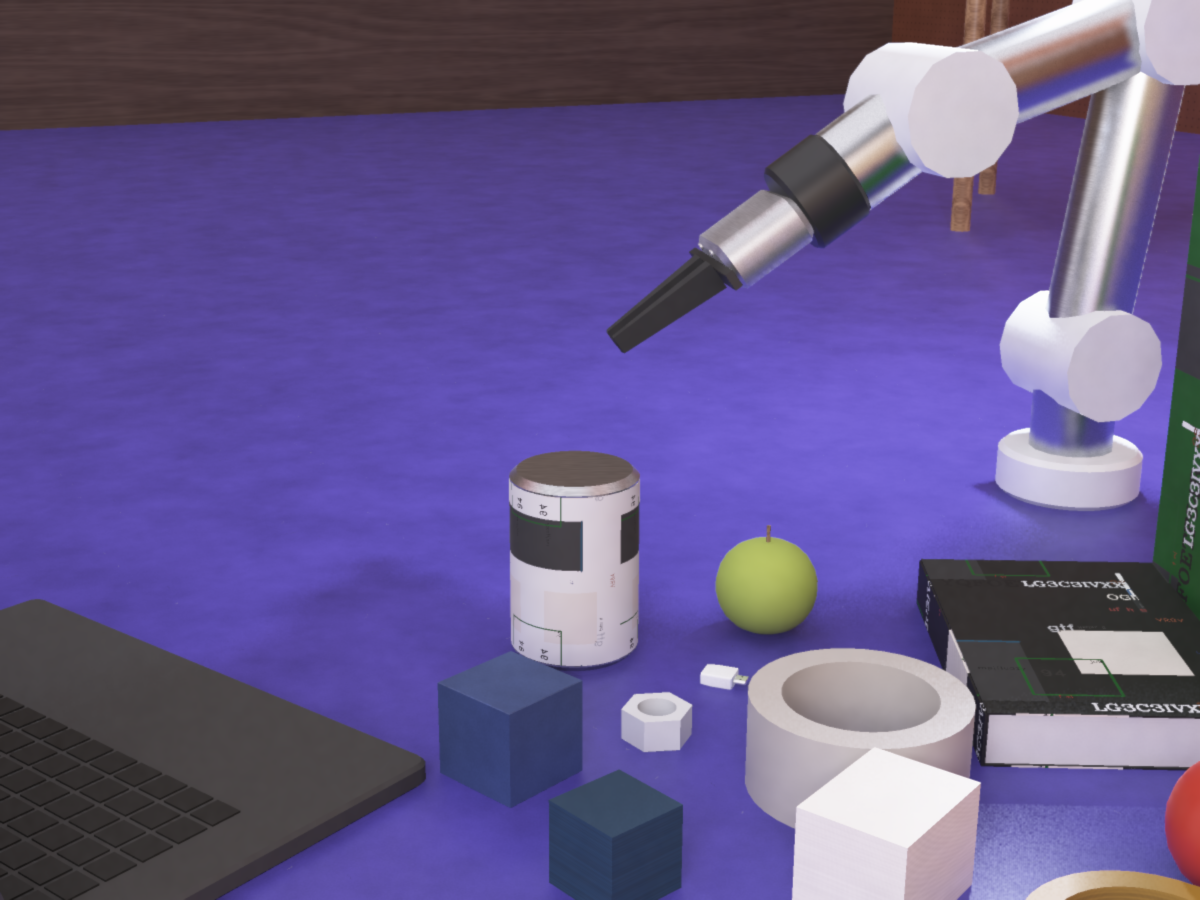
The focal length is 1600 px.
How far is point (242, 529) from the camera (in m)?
1.124
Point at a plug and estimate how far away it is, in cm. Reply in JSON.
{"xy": [722, 677], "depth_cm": 88.4}
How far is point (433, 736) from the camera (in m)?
0.832
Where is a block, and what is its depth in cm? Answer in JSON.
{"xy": [887, 833], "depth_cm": 64.8}
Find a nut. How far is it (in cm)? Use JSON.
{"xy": [656, 722], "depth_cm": 81.2}
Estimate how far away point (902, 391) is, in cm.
147.8
